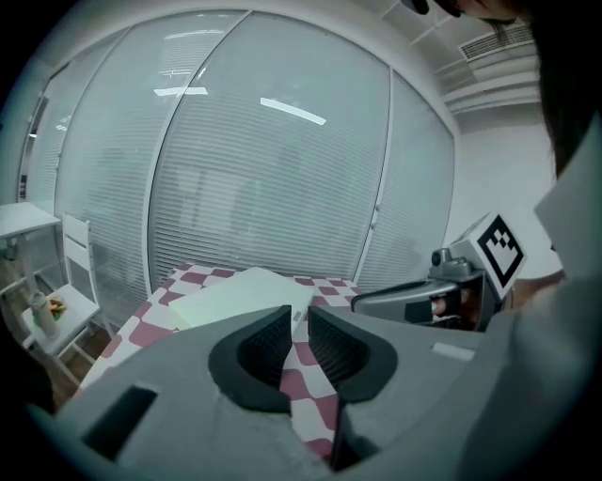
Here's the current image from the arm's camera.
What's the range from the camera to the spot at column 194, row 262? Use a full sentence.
The camera sees the spot at column 194, row 262 at a depth of 55.2 cm.
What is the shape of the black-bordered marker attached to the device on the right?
The marker is square.
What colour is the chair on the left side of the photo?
The chair is white.
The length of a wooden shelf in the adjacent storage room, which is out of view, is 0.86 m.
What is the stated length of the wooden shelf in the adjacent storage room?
0.86 m
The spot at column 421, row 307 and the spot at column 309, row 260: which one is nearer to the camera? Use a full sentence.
Of the two, the spot at column 421, row 307 and the spot at column 309, row 260, the one nearest the camera is the spot at column 421, row 307.
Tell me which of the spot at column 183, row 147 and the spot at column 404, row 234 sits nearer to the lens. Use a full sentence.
For the spot at column 183, row 147 versus the spot at column 404, row 234, closer to the camera is the spot at column 183, row 147.
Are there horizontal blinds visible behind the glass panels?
Yes, there are.
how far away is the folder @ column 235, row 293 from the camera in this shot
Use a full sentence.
The camera sees the folder @ column 235, row 293 at a depth of 32.5 cm.
